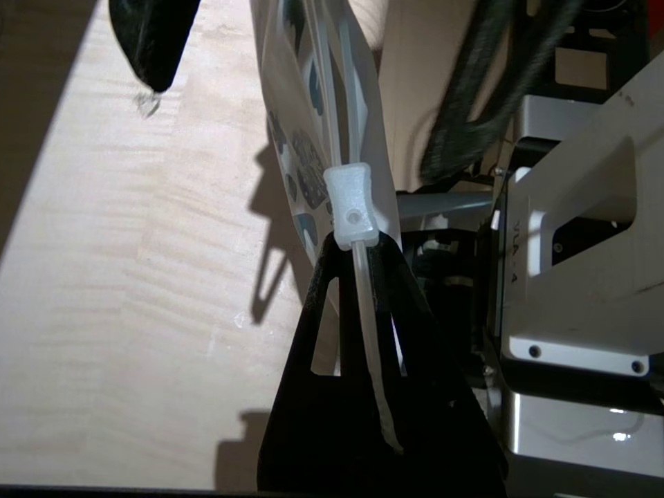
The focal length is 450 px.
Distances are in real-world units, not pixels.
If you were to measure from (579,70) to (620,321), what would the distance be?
0.33 m

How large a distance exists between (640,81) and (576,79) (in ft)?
0.82

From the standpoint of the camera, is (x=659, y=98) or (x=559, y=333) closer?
(x=659, y=98)

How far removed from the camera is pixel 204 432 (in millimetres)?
248

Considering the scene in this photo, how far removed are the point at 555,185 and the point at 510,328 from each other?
0.14 meters

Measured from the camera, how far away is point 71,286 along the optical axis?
26.2 cm

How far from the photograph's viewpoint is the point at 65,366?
0.25 m

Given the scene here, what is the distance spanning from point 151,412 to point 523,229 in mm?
353

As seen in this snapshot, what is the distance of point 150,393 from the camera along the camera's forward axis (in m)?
0.25

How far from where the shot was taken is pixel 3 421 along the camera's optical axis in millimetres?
239

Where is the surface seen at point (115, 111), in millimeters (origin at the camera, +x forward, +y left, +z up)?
(297, 144, 92)

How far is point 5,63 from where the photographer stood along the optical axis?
0.30 meters

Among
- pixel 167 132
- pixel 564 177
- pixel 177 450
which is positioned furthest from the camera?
pixel 564 177

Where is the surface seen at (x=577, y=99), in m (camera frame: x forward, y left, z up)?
(0.496, -0.266, 0.162)

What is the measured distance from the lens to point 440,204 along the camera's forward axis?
0.86 meters

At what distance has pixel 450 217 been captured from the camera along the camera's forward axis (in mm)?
854

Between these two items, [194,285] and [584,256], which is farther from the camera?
[584,256]

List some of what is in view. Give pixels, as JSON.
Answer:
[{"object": "small clear slider", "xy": [352, 208]}]
